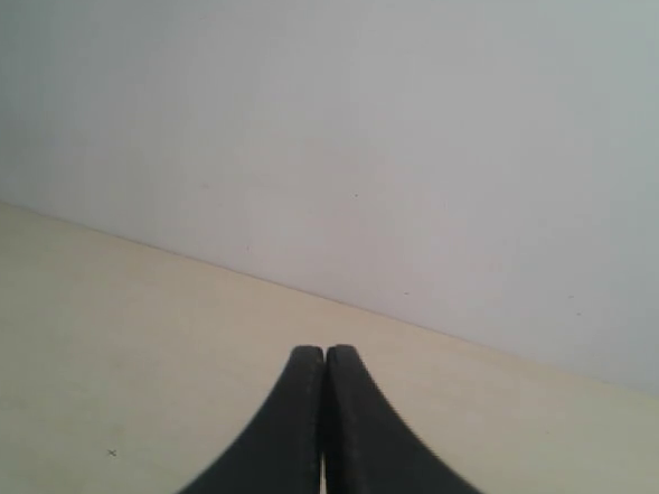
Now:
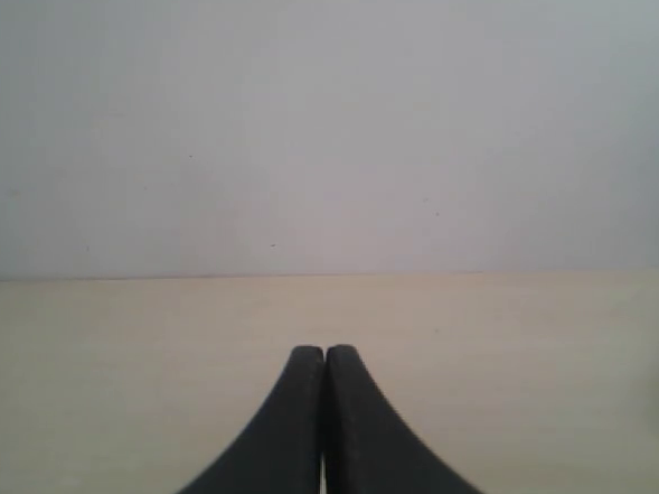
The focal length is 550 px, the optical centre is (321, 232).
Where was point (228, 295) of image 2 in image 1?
[357, 327]
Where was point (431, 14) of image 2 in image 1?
[630, 128]
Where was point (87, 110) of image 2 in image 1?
[285, 136]
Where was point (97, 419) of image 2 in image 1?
[234, 411]
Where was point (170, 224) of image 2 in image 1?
[323, 248]
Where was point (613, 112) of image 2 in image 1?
out of view
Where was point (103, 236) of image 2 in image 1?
[265, 242]
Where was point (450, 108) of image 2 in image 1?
[623, 220]
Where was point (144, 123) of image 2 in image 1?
[328, 159]
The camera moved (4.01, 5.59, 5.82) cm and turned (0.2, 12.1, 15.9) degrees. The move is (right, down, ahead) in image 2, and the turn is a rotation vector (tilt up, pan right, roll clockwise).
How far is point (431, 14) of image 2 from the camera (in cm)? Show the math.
Same point in image 1: (630, 128)
Lens distortion: small
Corrected for the turn = (630, 128) rotated by (-0.2, -12.1, -15.9) degrees = (457, 80)
Shift in y = 80 - 14 = 66 px
Pixels from centre = 80 - 232 = -152 px
Depth = (focal length × move down - pixels from centre × move ahead) / shift = (550 × 5.59 - (-152) × 5.82) / 66 = (3074.5 - (-884.64)) / 66 = 3959.14 / 66 = 60.0 cm
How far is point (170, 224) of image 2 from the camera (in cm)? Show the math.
Same point in image 1: (323, 248)
Lens distortion: small
Corrected for the turn = (323, 248) rotated by (-0.2, -12.1, -15.9) degrees = (211, 265)
Shift in x = 211 - 170 = 41 px
Pixels from centre = 211 - 321 = -110 px
Depth = (focal length × move right - pixels from centre × move ahead) / shift = (550 × 4.01 - (-110) × 5.82) / 41 = (2205.5 - (-640.2)) / 41 = 2845.7 / 41 = 69.4 cm
